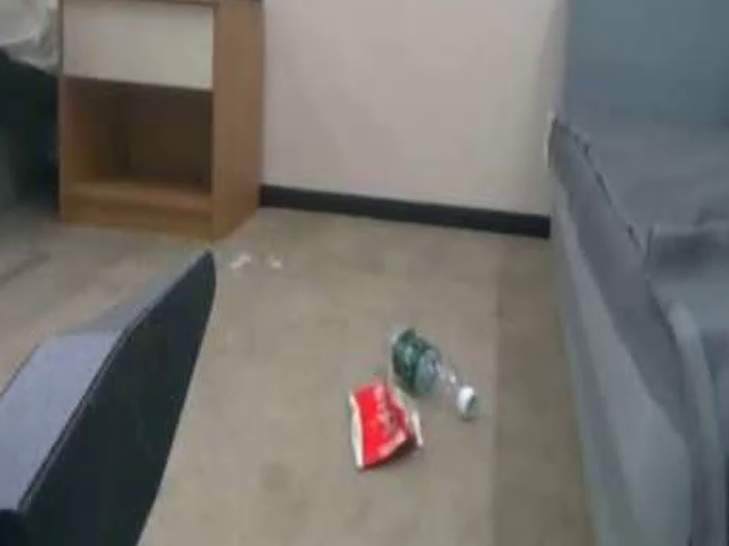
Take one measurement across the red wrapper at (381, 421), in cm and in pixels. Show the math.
Physical size ≈ 9.2 cm
Opposite edges: (351, 431), (413, 411)
Size in the image = √((413 − 351)² + (431 − 411)²) = 65 px
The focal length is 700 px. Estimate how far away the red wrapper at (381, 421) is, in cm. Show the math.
Depth = focal length × physical size ÷ size in the image = 700 × 9.2 ÷ 65 = 99.1 cm
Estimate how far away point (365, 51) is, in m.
1.915
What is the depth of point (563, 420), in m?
1.053
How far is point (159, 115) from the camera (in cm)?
194.4
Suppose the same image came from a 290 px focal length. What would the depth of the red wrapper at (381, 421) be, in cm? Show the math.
Depth = focal length × physical size ÷ size in the image = 290 × 9.2 ÷ 65 = 41.0 cm
